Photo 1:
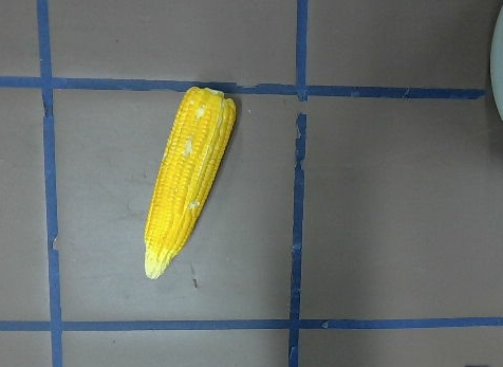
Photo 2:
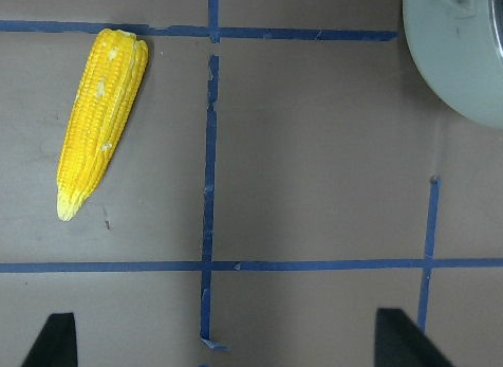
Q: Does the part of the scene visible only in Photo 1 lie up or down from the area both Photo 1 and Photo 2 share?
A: Up
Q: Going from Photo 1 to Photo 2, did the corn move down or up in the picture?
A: Up
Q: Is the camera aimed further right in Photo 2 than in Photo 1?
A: Yes
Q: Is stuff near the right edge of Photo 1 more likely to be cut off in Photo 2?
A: No
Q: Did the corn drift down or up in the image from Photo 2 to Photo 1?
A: Down
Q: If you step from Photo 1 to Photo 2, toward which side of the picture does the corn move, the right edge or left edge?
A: Left edge
